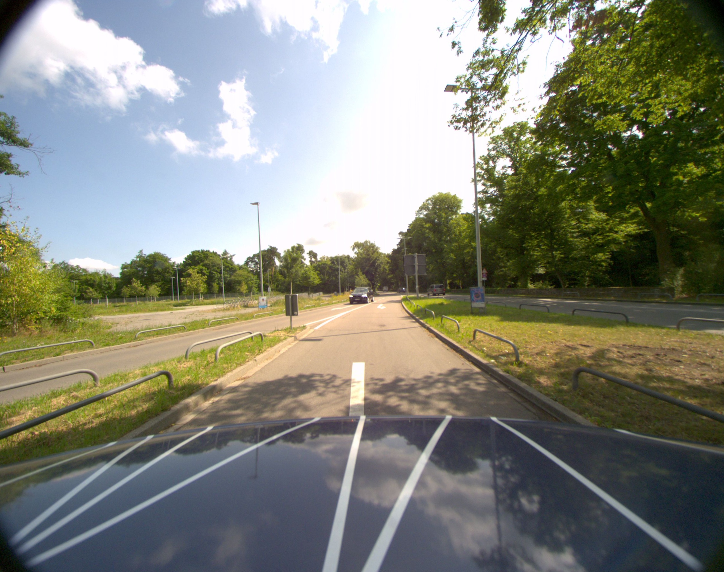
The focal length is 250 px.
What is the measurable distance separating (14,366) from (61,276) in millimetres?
7177

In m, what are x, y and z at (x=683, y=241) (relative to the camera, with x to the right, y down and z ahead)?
(32.39, -4.83, 25.77)

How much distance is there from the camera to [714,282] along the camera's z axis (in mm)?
15268

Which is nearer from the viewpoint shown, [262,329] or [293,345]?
[293,345]

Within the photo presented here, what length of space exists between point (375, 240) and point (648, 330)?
59422mm

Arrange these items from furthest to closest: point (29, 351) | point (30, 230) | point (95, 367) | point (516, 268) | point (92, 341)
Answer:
1. point (516, 268)
2. point (30, 230)
3. point (92, 341)
4. point (29, 351)
5. point (95, 367)

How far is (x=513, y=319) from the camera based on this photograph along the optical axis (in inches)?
379

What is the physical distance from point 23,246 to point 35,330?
15.3 ft

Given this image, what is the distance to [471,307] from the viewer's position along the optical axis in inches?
539

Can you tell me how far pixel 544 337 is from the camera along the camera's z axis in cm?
653

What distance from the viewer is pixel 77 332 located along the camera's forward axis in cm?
1144

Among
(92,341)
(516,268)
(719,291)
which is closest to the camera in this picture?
(92,341)

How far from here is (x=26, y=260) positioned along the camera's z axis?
33.3 feet

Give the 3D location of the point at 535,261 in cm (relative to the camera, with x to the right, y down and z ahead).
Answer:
(2170, -341, 3200)

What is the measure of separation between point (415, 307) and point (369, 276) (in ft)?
144

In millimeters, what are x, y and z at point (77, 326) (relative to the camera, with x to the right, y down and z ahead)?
(-12873, 1701, 11443)

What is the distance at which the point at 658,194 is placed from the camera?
50.3 feet

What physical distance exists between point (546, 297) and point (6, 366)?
3073 centimetres

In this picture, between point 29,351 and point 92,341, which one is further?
point 92,341

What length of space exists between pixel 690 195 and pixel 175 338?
2714 centimetres

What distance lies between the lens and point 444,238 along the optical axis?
184 ft

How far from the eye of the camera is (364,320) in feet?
42.7

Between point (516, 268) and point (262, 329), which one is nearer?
point (262, 329)
